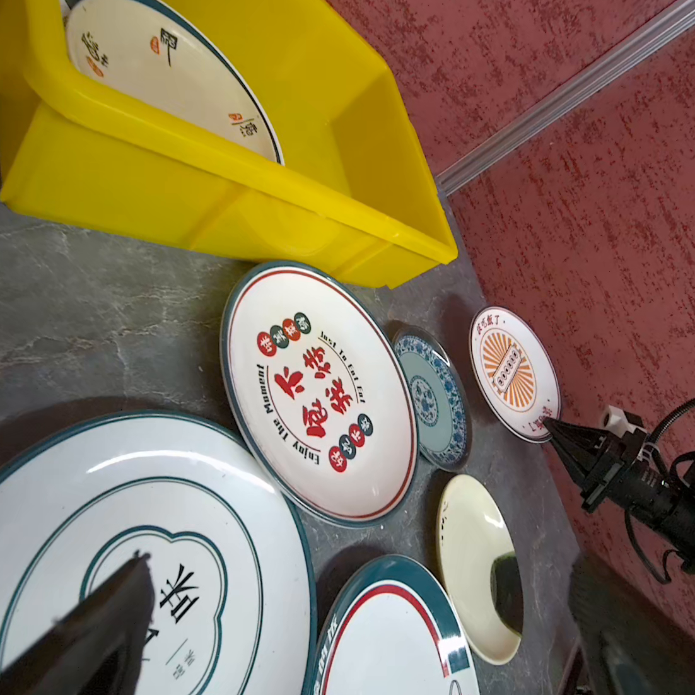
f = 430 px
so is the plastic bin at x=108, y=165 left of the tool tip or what yes
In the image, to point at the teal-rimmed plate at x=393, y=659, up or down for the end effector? down
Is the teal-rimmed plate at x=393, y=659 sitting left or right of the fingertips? right
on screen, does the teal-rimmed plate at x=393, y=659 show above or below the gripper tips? below
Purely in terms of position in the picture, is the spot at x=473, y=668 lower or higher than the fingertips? lower
